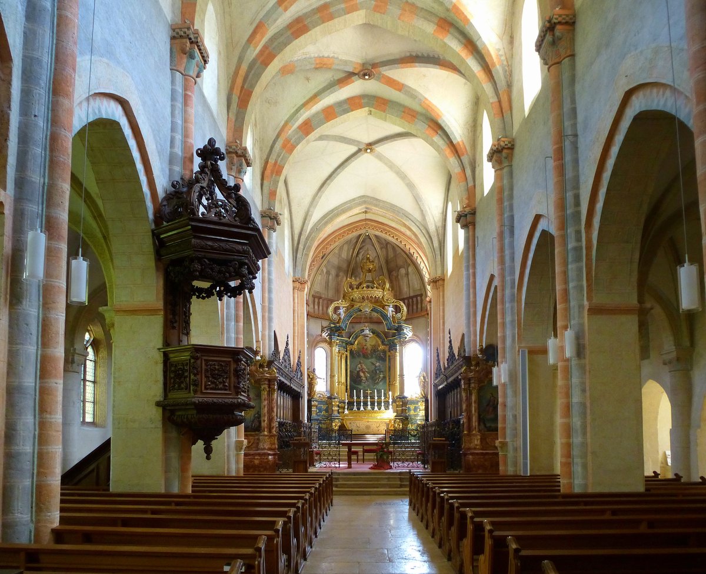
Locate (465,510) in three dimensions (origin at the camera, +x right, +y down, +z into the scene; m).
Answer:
(1.23, 2.44, 8.38)

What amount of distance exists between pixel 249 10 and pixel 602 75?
930 cm

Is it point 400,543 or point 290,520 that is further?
point 400,543

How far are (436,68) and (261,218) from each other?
6679 mm

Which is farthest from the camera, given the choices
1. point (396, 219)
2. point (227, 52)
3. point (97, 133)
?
point (396, 219)

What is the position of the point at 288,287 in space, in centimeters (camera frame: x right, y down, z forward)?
(-253, 0, 3009)

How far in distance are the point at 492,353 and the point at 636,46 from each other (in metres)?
12.3

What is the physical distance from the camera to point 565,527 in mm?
7062

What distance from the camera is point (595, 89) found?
11.5 m

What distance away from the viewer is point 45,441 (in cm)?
686

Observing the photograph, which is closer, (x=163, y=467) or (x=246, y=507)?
(x=246, y=507)

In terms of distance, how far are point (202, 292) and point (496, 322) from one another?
1085 centimetres

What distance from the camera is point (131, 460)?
1121 centimetres

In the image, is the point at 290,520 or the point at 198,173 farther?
the point at 198,173

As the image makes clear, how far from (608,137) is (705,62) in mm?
3743

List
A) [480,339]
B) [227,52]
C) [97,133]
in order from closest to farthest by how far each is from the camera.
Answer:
[97,133], [227,52], [480,339]

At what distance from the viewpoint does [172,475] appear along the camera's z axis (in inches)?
453

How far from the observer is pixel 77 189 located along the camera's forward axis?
14305 mm

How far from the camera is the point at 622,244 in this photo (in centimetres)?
1156

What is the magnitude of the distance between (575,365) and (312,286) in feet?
93.7

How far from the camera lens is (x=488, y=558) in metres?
6.42

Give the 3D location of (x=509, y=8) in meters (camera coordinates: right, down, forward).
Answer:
(3.51, -6.22, 17.12)

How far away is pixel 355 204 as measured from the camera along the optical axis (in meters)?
32.7
